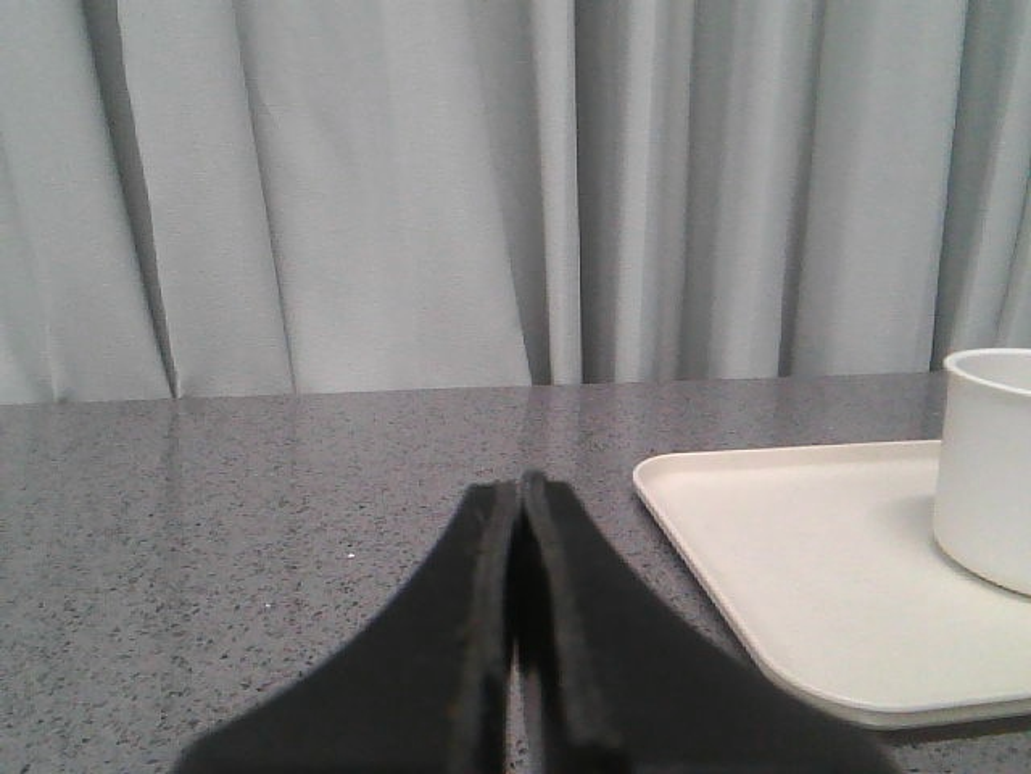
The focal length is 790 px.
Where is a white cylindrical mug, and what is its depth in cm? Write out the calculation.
Position in the image: (983, 499)
Endpoints: (982, 350), (982, 576)
Span in pixels = 576 − 350 = 226 px
Actual span ≈ 10.3 cm
Depth = focal length × actual span / span in pixels = 790 × 10.3 / 226 = 36.0 cm
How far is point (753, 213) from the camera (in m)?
0.649
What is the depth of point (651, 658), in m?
0.070
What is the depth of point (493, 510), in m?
0.105
